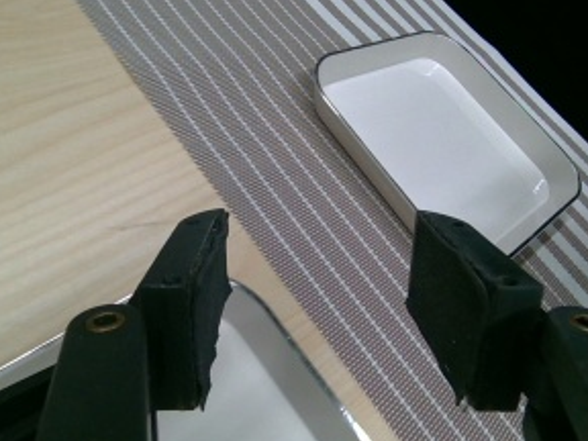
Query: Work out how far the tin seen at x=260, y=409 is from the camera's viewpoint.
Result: 16.0 cm
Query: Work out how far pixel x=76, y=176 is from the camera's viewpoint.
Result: 18.6 cm
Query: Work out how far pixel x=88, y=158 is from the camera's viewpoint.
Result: 19.3 cm
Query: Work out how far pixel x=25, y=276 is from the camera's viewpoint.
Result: 15.9 cm
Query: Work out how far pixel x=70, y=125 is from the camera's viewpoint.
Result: 19.7 cm
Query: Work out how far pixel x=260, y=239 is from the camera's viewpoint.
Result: 20.3 cm
